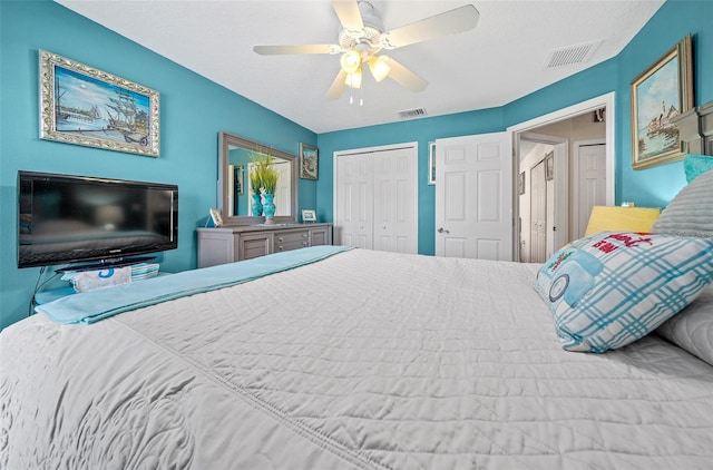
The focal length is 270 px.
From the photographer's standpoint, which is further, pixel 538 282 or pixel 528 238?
pixel 528 238

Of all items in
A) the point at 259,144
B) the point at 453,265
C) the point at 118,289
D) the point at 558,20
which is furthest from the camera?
the point at 259,144

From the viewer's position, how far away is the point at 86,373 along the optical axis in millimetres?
586

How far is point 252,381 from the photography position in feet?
1.65

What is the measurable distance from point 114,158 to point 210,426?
8.14ft

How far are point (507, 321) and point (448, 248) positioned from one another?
2764 mm

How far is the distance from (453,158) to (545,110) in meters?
1.01

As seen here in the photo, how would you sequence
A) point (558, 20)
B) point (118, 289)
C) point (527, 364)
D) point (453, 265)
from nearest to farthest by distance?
point (527, 364)
point (118, 289)
point (453, 265)
point (558, 20)

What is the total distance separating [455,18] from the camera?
54.5 inches

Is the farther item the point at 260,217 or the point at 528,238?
the point at 528,238

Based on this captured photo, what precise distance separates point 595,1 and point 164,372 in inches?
115

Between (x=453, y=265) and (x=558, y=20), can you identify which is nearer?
(x=453, y=265)

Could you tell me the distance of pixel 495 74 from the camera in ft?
8.55

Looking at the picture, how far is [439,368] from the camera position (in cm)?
54

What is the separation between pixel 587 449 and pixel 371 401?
0.97 feet

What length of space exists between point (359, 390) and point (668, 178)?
241 cm

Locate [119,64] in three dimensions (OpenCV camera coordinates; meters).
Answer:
(-1.85, -1.34, 2.08)

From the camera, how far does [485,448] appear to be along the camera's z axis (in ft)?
1.17

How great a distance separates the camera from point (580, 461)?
0.34 meters

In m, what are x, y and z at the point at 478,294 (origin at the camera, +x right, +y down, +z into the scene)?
(0.47, 0.23, 1.03)

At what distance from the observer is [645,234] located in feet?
2.31

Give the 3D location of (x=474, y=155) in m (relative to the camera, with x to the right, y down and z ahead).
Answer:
(1.45, -0.98, 3.28)

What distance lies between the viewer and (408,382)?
50cm
